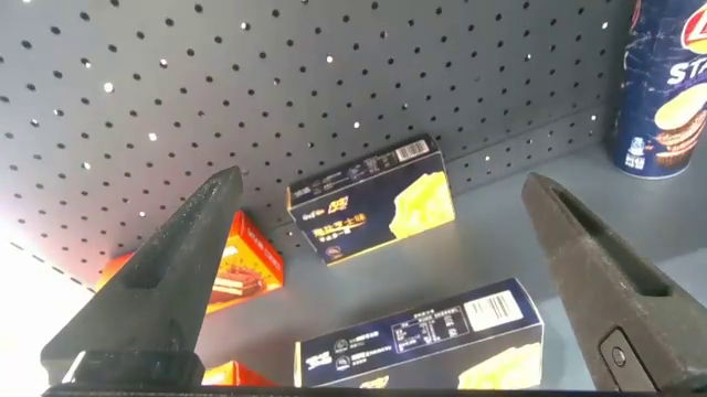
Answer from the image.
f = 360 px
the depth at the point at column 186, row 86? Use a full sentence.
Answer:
The camera depth at the point at column 186, row 86 is 30.9 centimetres.
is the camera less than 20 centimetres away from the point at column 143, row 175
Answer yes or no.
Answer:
no
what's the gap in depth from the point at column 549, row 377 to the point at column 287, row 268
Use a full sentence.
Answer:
The difference in camera distance, the point at column 287, row 268 minus the point at column 549, row 377, is 17.1 centimetres.
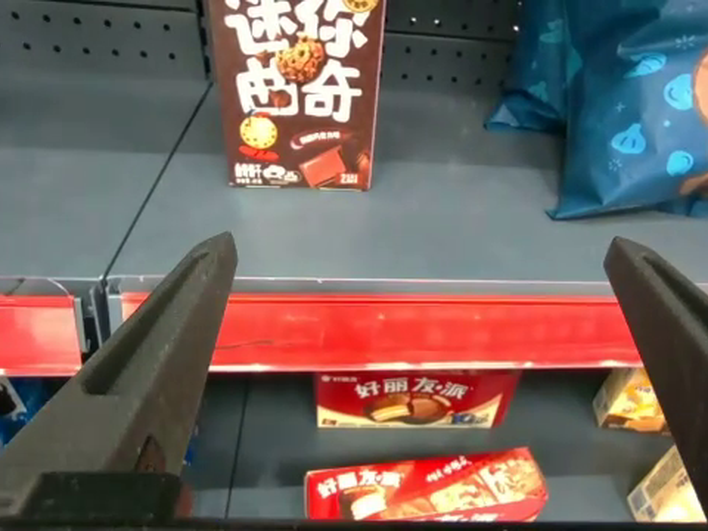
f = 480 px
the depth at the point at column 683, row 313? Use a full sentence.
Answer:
The camera depth at the point at column 683, row 313 is 9.0 centimetres.
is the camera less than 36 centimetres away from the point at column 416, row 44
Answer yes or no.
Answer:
no
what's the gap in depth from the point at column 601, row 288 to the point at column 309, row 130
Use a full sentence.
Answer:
The difference in camera distance, the point at column 309, row 130 minus the point at column 601, row 288, is 3.9 centimetres.
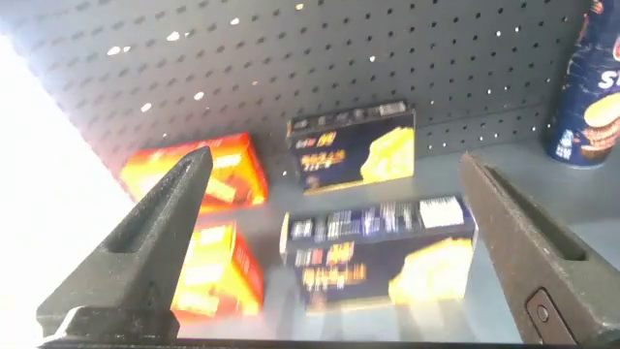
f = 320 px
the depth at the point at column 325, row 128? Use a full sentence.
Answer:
The camera depth at the point at column 325, row 128 is 40.4 centimetres.
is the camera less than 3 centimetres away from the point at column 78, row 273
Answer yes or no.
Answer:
no
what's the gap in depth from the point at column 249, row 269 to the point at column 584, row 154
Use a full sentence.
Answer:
The difference in camera distance, the point at column 584, row 154 minus the point at column 249, row 269, is 7.0 centimetres.
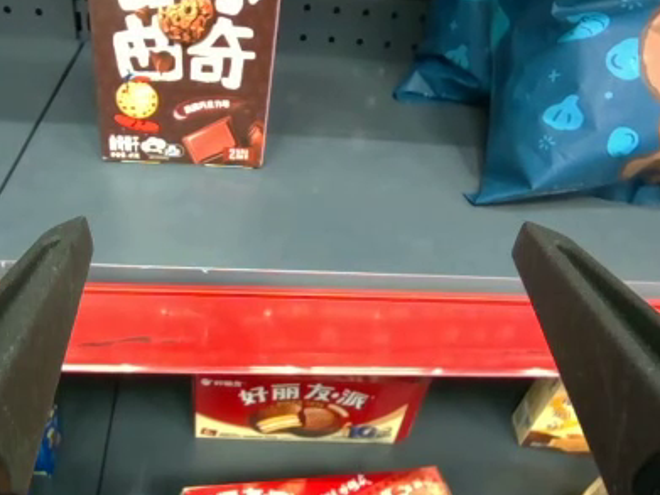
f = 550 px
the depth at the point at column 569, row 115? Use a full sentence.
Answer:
The camera depth at the point at column 569, row 115 is 30.5 centimetres.
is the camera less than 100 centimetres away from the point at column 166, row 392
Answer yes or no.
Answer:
yes
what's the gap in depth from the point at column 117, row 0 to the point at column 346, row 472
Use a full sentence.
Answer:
The difference in camera distance, the point at column 346, row 472 minus the point at column 117, row 0, is 39.2 centimetres.
